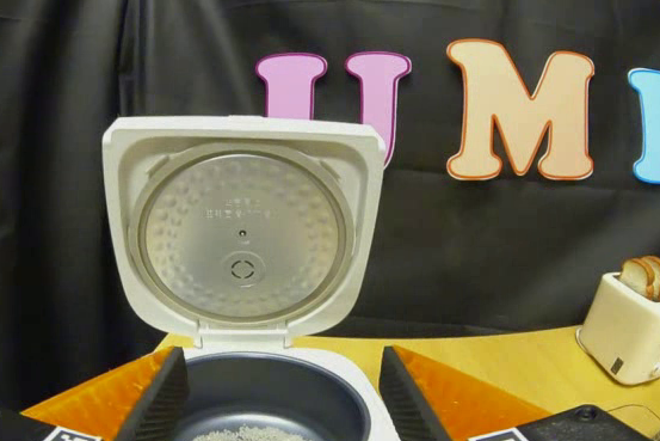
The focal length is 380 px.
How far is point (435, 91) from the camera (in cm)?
63.1
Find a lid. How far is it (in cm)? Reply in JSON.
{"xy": [244, 194], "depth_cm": 30.5}
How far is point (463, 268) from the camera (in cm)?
67.7
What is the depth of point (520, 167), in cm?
61.1
